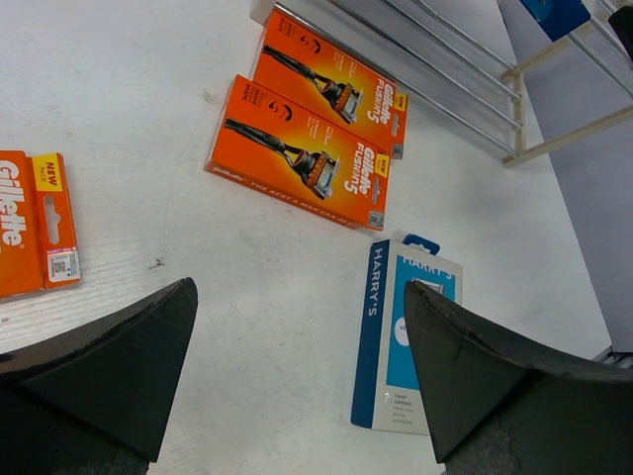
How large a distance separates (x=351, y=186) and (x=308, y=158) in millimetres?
57

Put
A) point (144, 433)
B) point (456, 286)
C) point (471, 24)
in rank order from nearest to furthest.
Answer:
point (144, 433) < point (456, 286) < point (471, 24)

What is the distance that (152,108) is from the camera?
34.9cm

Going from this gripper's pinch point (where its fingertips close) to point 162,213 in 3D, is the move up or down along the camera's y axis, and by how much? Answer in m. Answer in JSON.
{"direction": "up", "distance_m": 0.042}

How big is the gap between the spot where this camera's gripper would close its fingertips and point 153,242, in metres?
0.219

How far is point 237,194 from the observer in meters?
0.374

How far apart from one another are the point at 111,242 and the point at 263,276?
13.3 cm

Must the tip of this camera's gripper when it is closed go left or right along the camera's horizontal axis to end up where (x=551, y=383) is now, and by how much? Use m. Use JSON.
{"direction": "right", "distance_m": 0.040}

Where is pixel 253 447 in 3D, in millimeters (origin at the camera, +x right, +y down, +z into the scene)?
(-52, 176, 329)

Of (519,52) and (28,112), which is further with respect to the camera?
(519,52)

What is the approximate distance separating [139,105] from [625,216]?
0.781 meters

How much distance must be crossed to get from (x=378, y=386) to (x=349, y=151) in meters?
0.243

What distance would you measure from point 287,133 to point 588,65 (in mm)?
625

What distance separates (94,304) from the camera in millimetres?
293

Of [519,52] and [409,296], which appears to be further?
[519,52]

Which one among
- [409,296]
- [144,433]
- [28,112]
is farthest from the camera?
[28,112]

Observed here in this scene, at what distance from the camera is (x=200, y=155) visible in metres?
0.362

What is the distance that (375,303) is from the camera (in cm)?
40.5

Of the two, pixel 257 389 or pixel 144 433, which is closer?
pixel 144 433

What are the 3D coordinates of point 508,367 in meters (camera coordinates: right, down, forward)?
(0.035, 0.023, 0.070)

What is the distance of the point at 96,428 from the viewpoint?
0.082m

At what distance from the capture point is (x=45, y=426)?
0.066 m

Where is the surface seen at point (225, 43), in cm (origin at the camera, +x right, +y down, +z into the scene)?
(-9.3, -20.7, 40.2)

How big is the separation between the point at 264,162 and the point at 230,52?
13.4cm

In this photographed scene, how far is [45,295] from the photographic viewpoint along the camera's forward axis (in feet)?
0.915

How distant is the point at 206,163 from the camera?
0.362 metres

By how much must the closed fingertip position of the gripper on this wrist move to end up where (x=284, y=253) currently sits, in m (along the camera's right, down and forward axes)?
(-0.025, -0.005, 0.236)
